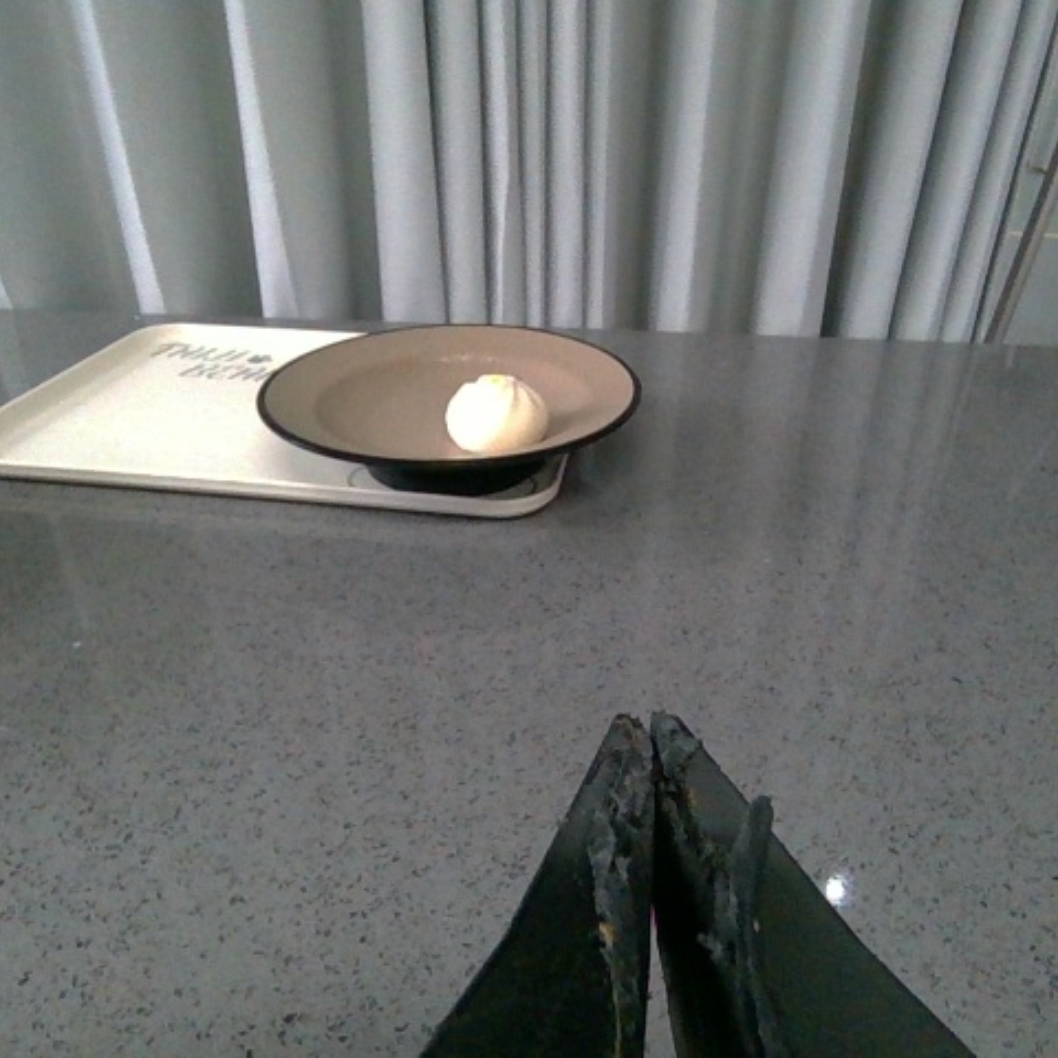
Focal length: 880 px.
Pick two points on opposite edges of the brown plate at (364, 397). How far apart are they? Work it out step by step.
True size ≈ 20.9 cm
Opposite edges: (258, 408), (633, 408)
Apparent size = 633 − 258 = 375 px
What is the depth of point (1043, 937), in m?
0.268
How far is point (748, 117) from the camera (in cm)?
71.7
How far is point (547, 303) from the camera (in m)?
0.799
